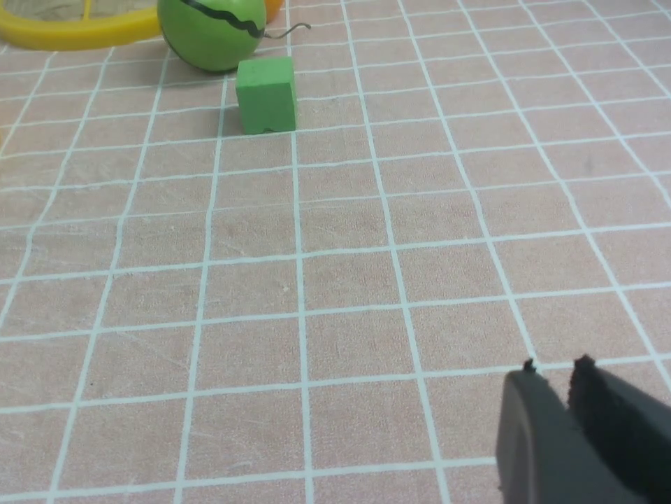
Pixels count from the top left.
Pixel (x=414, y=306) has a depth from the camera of 29.6 centimetres.
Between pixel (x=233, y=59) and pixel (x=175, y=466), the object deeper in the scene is pixel (x=233, y=59).
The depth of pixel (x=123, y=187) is 37.5 centimetres.
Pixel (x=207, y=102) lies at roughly 44.4 centimetres from the camera.
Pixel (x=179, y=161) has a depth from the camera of 39.3 centimetres.
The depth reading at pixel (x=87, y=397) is 26.7 centimetres.
